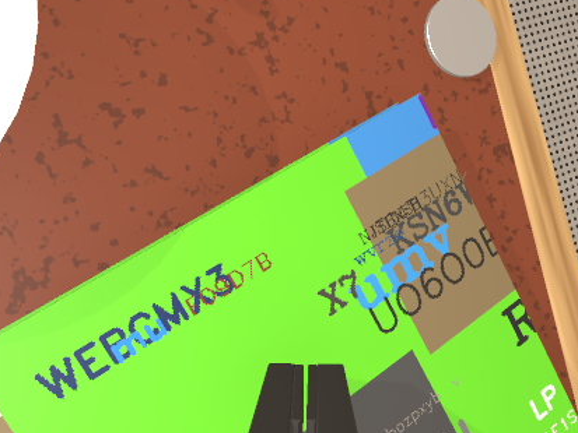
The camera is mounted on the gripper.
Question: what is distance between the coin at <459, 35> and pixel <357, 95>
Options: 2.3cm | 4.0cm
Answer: 4.0cm

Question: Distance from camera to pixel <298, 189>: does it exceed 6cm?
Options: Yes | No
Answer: Yes

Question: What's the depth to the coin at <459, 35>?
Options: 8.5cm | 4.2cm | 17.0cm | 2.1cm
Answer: 17.0cm

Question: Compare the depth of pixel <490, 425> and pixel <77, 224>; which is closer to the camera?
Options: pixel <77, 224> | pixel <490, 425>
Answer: pixel <77, 224>

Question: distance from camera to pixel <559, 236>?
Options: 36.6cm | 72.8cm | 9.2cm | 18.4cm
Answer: 18.4cm

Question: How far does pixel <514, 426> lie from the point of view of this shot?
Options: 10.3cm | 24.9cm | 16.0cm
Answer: 16.0cm

